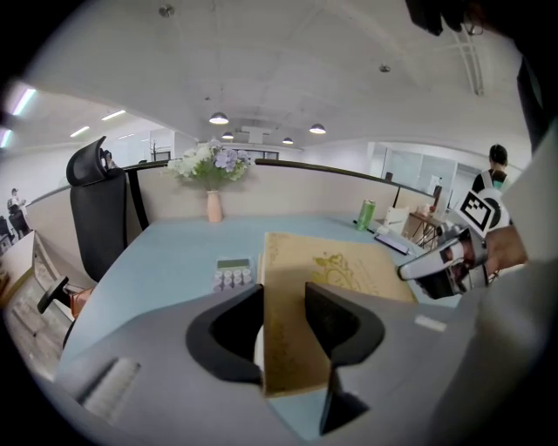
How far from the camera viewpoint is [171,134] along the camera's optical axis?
3.187 metres

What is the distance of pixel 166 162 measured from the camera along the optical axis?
42.7 centimetres

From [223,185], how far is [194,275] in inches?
15.35

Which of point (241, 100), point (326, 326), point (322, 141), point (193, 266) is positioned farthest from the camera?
point (322, 141)

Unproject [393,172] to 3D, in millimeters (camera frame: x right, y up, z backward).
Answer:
(4228, 1781, -3804)

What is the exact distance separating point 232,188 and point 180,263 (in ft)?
1.209

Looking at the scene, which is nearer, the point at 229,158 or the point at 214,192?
the point at 229,158

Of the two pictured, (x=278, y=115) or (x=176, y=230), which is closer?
(x=176, y=230)

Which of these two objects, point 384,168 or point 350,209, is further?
point 384,168

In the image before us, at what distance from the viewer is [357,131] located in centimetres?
338.0

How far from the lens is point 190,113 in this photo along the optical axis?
3011 mm

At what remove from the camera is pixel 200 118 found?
384.9 cm

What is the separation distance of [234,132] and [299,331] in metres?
7.203

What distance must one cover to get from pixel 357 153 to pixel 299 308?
5372mm

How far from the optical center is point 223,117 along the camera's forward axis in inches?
109.65

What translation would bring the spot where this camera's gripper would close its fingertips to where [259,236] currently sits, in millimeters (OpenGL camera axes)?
(-81, -6, -343)

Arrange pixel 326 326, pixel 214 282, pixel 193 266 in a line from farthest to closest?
pixel 193 266 → pixel 214 282 → pixel 326 326

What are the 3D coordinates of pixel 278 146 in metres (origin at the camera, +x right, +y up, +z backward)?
(-0.080, 3.731, -6.159)

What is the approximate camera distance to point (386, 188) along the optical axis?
0.887m

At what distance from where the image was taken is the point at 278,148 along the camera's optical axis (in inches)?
247.73

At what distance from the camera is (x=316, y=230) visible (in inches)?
21.40

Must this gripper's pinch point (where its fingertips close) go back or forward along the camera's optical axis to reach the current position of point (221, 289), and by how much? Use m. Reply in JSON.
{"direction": "forward", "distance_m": 0.101}

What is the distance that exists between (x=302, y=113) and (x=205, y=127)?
163.26 inches

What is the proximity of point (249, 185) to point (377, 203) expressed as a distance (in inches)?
38.37

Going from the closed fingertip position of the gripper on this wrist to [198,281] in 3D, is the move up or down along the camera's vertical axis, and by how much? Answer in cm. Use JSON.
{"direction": "down", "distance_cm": 8.6}

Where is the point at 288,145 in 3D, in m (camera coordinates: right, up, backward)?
(0.422, 3.898, -6.342)

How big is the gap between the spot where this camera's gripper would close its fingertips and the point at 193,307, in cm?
7.8
